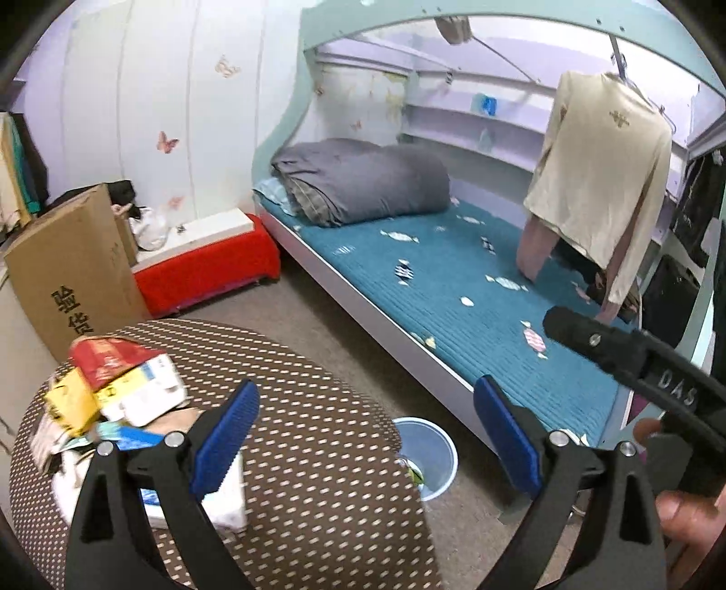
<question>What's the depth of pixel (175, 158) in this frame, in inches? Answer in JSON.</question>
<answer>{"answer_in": 43.3}</answer>
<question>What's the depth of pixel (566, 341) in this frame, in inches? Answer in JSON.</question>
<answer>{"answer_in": 4.4}</answer>
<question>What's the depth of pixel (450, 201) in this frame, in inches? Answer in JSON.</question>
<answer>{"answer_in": 67.9}</answer>
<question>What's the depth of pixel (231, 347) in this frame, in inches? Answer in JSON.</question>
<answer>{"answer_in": 12.2}</answer>
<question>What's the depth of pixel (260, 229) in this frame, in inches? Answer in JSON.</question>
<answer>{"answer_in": 54.6}</answer>
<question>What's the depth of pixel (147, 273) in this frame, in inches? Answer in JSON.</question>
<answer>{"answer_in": 40.3}</answer>
